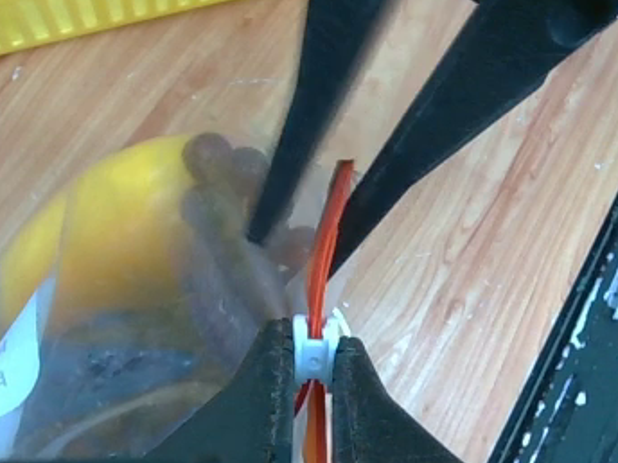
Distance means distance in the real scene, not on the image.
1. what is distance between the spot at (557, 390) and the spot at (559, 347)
2.6 cm
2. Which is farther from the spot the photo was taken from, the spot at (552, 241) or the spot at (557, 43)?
the spot at (552, 241)
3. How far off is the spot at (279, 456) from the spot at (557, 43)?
7.8 cm
